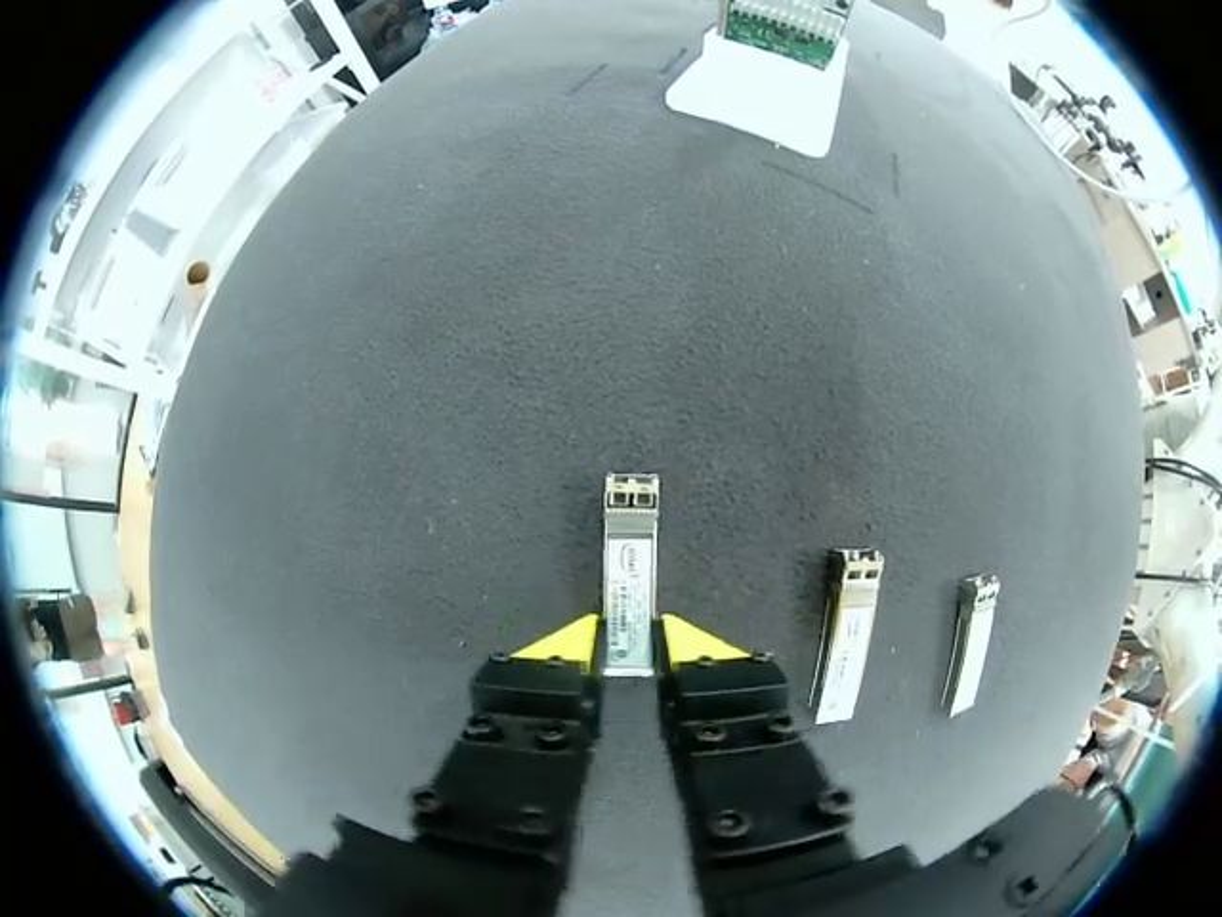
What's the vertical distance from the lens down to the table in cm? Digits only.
11.4
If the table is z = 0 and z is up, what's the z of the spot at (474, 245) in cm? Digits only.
0.0
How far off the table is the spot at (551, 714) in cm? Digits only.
4.0
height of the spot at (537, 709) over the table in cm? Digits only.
4.0
